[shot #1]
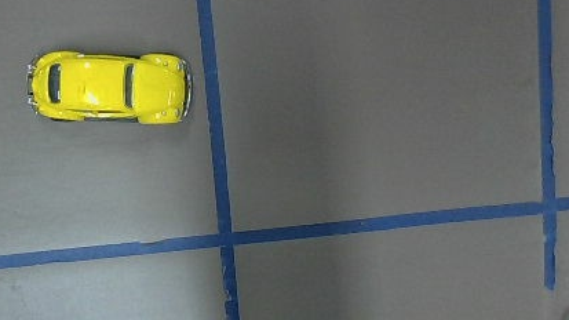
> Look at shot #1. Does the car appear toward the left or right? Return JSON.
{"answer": "left"}
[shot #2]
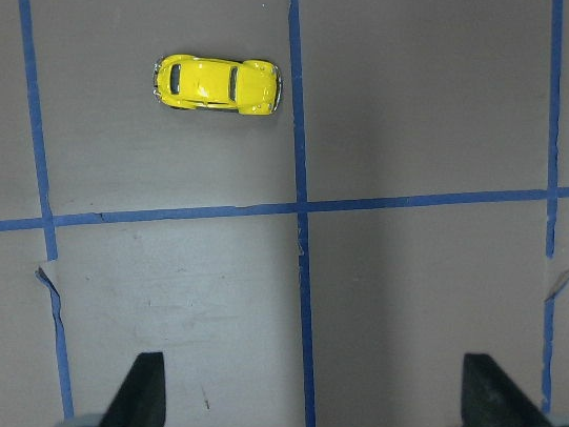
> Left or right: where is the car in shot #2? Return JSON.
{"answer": "left"}
